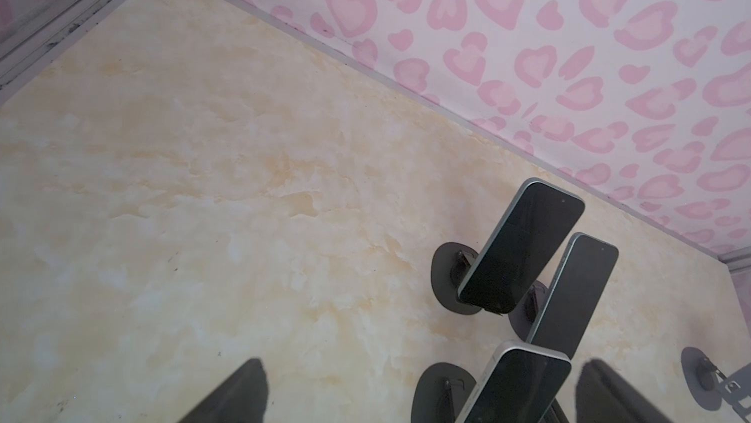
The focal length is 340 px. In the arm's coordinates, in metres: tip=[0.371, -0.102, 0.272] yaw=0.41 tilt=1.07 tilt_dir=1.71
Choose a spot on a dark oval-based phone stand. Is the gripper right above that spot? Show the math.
Dark oval-based phone stand: at (449, 263)
Where the gripper would land: (286, 400)
Error right in the picture ≈ 0.168 m
Error up in the picture ≈ 0.138 m
Picture right, in the arm's axes = (cos(yaw), sin(yaw)) = (cos(0.41), sin(0.41)) = (0.917, 0.399)
Picture up, in the arm's axes = (-sin(yaw), cos(yaw)) = (-0.399, 0.917)
Move = error right · picture right + error up · picture up = 0.168 · (0.917, 0.399) + 0.138 · (-0.399, 0.917) = (0.099, 0.194) m
New position = tip + move = (0.371, -0.102) + (0.099, 0.194) = (0.470, 0.092) m
Distance to move = √(0.099² + 0.194²) = 0.218 m
Lined up (within 0.02 m)? 0.218 ≥ 0.02, so no
